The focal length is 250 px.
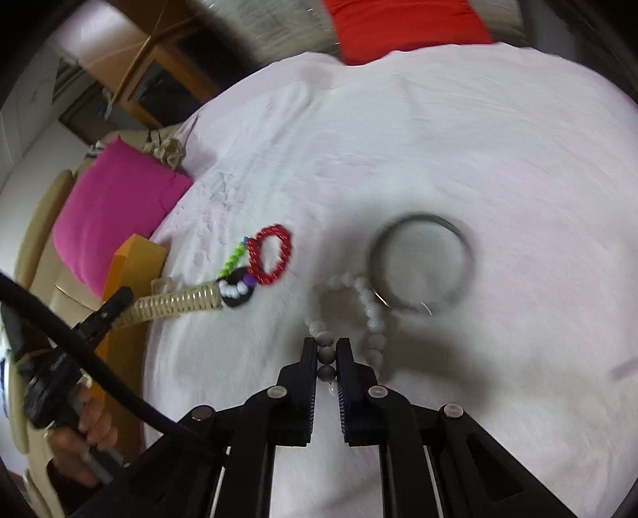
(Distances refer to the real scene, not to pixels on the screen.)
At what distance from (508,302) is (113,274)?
601 mm

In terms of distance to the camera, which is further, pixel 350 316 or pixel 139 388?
pixel 139 388

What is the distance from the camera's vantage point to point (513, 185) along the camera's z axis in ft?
0.381

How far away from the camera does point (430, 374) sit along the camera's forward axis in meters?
0.109

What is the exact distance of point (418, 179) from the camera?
0.153m

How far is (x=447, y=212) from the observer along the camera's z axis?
13.5 centimetres

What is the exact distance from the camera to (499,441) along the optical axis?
0.248 ft

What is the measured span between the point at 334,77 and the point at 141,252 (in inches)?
17.84

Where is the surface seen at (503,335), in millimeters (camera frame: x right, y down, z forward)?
(92, 28, 97)

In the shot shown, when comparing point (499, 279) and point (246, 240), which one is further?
point (246, 240)

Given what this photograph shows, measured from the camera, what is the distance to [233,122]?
41.7 cm

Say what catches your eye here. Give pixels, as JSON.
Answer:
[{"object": "silver metal bangle", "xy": [423, 263]}]

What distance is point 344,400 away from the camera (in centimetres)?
7.3

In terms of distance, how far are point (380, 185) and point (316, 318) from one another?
0.106 meters

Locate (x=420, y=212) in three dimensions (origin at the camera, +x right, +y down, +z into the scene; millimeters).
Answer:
(63, -43, 145)

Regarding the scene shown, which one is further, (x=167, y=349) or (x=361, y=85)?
(x=361, y=85)

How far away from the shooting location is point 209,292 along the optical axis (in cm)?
21.4

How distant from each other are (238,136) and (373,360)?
1.628 feet
